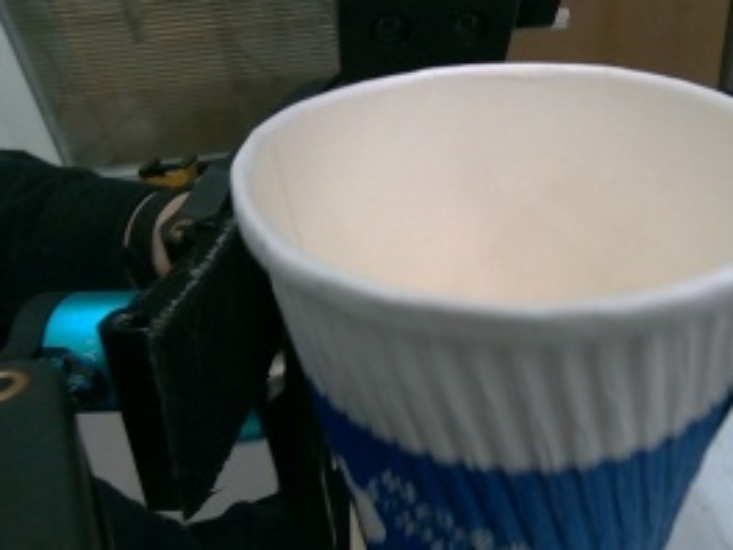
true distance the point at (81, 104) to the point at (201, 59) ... 15.1 inches
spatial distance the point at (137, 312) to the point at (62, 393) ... 0.5 inches
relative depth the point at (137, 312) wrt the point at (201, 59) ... -75.3 inches
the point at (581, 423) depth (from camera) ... 2.3 inches
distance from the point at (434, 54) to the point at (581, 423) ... 4.4 inches
